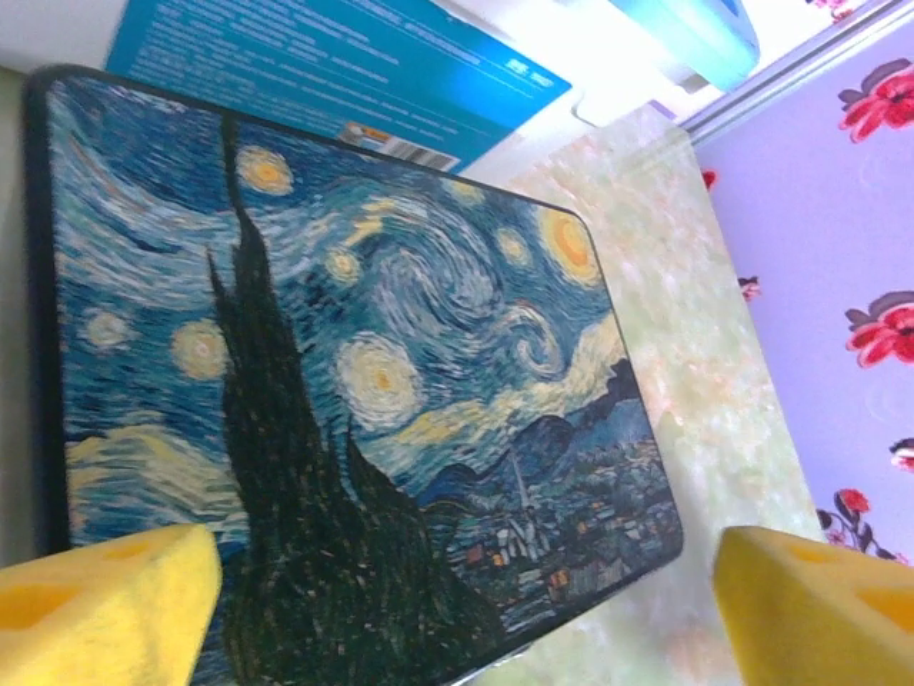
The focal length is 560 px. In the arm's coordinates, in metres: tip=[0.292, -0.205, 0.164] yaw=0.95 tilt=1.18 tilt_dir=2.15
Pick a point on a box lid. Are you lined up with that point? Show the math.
Box lid: pixel (372, 372)
Where the gripper would land if lowered straight down: (290, 559)
Gap right in the image ≈ 0.016 m
Gap up in the image ≈ 0.057 m
Image right, in the arm's axes = (cos(yaw), sin(yaw)) = (cos(0.95), sin(0.95)) = (0.582, 0.813)
Image up, in the arm's axes = (-sin(yaw), cos(yaw)) = (-0.813, 0.582)
Move = gap right · image right + gap up · image up = 0.016 · (0.582, 0.813) + 0.057 · (-0.813, 0.582) = (-0.037, 0.046) m
New position = tip + move = (0.292, -0.205) + (-0.037, 0.046) = (0.255, -0.159) m
Distance to move = √((-0.037)² + 0.046²) = 0.059 m
Lined up (within 0.02 m)? 0.059 ≥ 0.02, so no
